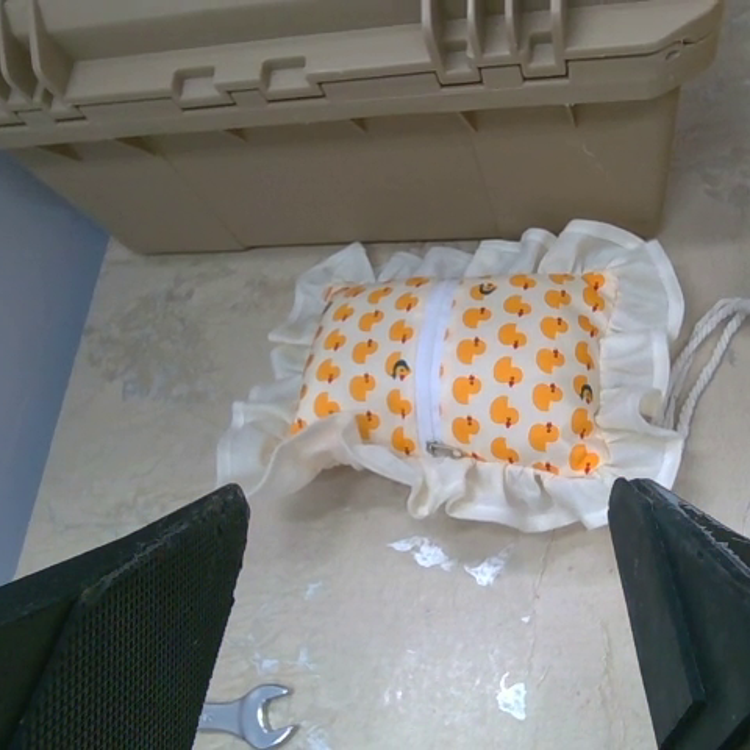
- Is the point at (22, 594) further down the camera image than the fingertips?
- yes
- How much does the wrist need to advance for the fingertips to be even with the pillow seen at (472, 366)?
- roughly 0.171 metres
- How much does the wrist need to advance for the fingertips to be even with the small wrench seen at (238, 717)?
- roughly 0.028 metres
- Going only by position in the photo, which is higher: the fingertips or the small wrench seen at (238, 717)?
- the fingertips
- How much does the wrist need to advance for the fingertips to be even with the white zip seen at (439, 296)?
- roughly 0.221 metres
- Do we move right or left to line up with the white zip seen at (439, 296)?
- left
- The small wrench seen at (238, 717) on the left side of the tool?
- yes
